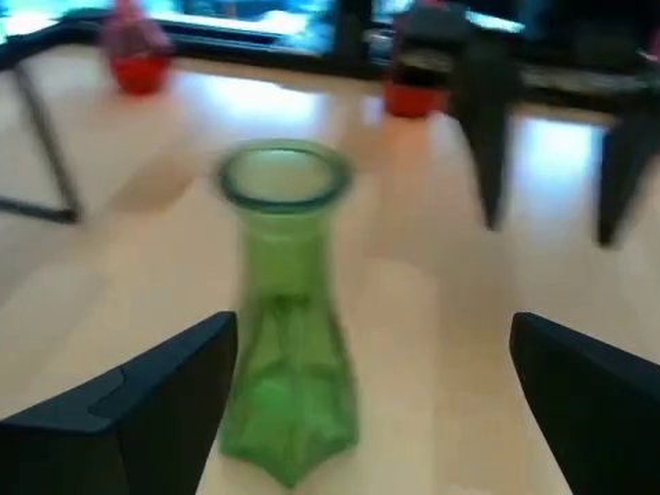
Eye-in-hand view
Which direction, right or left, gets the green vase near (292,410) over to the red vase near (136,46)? left
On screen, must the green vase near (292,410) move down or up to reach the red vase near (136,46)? up
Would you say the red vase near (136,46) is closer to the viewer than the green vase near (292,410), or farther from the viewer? farther
